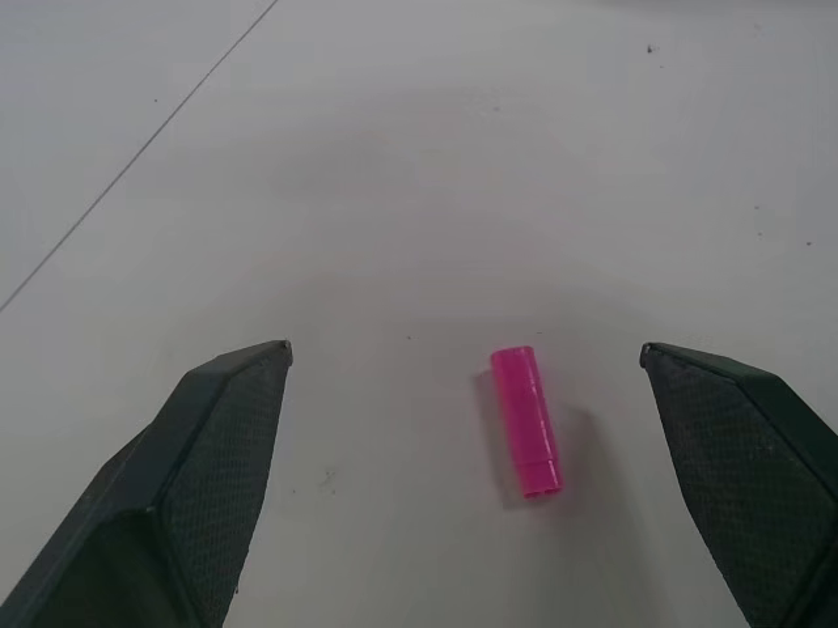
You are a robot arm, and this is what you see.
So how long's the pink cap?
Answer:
close to 3.2 cm
